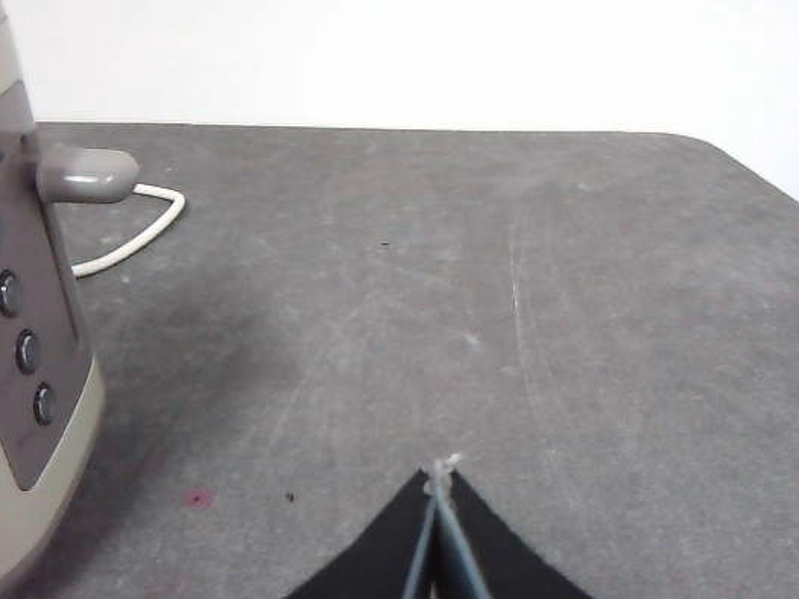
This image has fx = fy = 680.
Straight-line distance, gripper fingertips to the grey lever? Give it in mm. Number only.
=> 170
